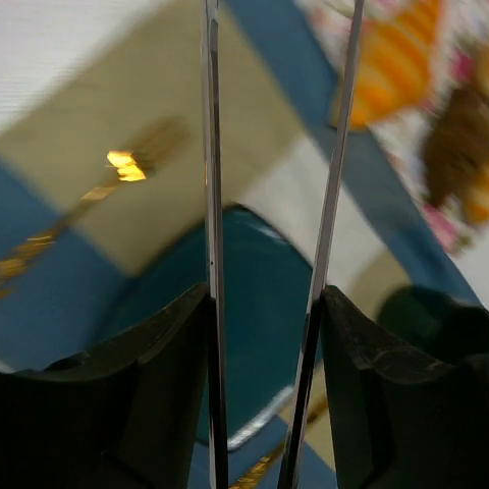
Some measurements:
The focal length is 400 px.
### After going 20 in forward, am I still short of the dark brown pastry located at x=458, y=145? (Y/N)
N

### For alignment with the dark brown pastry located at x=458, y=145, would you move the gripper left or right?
Right

